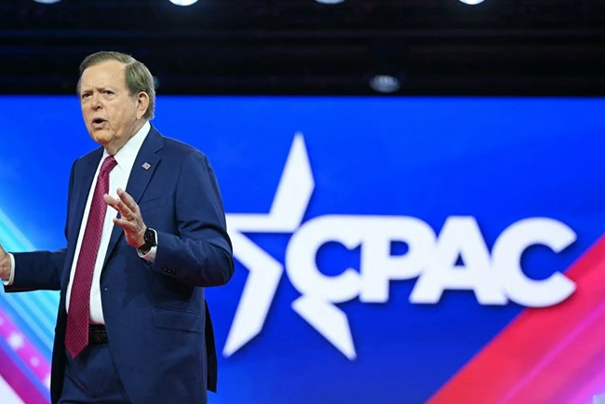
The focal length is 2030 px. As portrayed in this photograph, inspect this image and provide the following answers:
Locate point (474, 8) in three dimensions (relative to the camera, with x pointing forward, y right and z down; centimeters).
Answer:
(1001, 85, -95)

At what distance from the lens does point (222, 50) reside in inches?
406

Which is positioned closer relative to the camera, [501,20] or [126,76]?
[126,76]

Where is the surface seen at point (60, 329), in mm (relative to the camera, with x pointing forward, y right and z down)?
(5270, -628, 330)

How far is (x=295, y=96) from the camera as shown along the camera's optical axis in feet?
33.3

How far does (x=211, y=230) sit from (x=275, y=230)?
4.90 meters

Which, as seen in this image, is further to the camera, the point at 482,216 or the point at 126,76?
the point at 482,216

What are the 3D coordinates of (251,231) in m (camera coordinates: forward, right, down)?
(10.07, -0.25, 0.15)

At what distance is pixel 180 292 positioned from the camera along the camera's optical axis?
206 inches

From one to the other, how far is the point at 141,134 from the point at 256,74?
4.87 m

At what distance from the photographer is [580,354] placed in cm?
983

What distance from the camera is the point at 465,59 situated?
1029 centimetres

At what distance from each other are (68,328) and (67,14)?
5321 millimetres

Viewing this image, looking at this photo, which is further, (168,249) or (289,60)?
(289,60)

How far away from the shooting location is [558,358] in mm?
9836

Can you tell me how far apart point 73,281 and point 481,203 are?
197 inches

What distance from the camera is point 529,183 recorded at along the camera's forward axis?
33.0 ft

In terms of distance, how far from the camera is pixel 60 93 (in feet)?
33.8

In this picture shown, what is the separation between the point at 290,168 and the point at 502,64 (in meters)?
1.20

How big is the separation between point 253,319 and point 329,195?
0.73 m

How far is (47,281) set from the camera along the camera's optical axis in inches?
227
